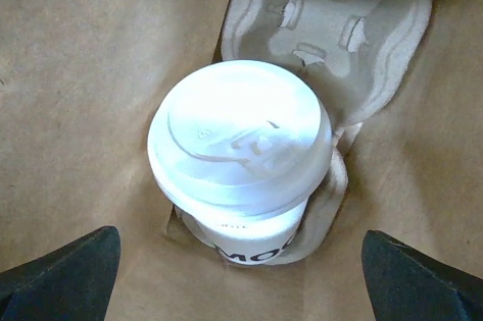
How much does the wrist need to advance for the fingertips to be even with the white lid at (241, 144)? 4.3cm.
